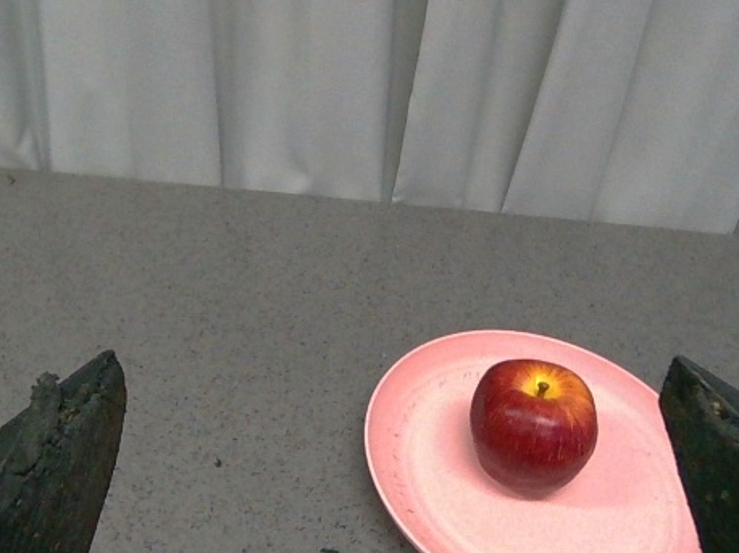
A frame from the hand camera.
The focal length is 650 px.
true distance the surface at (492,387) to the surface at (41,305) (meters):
0.386
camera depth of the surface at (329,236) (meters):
0.673
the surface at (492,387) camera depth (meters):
0.413
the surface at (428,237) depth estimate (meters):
0.689
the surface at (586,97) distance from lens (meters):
0.663
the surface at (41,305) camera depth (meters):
0.540
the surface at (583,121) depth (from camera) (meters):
0.678
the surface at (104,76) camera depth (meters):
0.674
